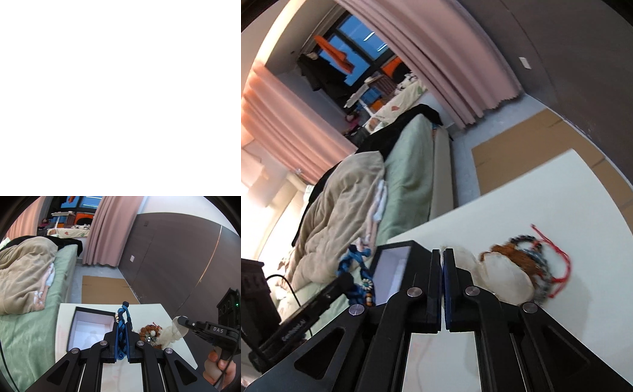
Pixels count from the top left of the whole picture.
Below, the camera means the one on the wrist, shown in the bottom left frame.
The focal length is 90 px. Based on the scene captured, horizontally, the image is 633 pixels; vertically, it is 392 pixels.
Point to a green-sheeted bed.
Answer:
[30, 331]

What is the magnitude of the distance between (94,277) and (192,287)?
1.21 m

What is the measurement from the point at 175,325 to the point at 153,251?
0.98 m

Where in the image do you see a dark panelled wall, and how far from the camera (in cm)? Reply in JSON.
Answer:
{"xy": [180, 256], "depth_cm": 61.3}

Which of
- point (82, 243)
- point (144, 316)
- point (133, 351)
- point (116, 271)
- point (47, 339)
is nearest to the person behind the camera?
point (133, 351)

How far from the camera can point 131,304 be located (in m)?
0.37

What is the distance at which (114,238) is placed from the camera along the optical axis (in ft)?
4.25

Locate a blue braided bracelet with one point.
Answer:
(122, 319)

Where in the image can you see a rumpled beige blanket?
[22, 274]

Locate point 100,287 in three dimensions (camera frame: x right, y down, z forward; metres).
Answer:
(-0.267, -0.170, 1.151)

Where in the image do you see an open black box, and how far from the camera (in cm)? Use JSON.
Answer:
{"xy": [72, 326], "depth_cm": 18.1}

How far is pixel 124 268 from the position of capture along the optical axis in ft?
5.05

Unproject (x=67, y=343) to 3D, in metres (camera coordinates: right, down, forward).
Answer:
(-0.102, 0.081, 0.143)

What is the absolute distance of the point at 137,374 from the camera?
0.18 m

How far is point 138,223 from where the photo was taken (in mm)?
1111

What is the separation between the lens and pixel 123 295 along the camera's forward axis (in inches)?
46.17

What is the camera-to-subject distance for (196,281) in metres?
0.51

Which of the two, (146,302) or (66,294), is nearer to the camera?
(66,294)

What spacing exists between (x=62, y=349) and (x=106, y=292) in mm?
968

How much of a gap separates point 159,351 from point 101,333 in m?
0.20

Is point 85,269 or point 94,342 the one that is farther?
point 85,269

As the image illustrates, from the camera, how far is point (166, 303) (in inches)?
30.80
